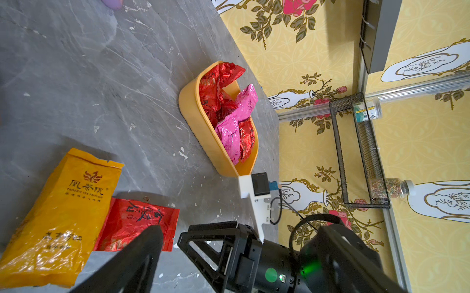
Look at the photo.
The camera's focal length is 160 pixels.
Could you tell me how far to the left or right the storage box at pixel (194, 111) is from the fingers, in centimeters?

7.3 cm left

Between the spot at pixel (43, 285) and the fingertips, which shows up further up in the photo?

the fingertips

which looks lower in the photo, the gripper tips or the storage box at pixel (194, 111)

the gripper tips

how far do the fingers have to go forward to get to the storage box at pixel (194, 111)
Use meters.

about 0.221 m

